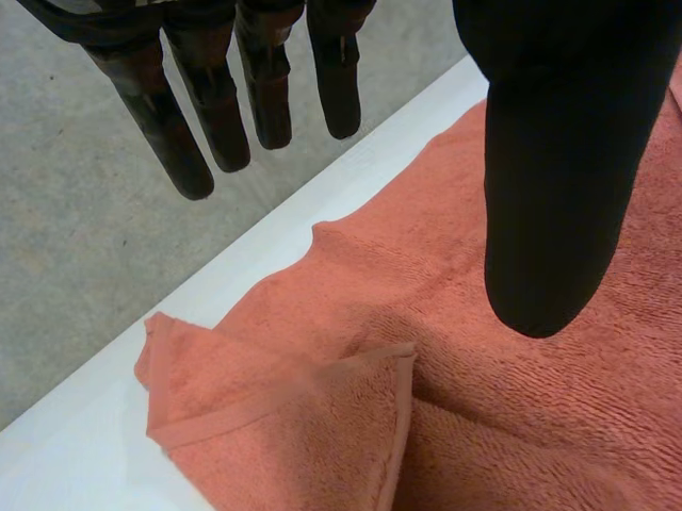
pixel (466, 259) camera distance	27.4 cm
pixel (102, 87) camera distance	56.2 cm
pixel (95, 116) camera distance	56.3 cm
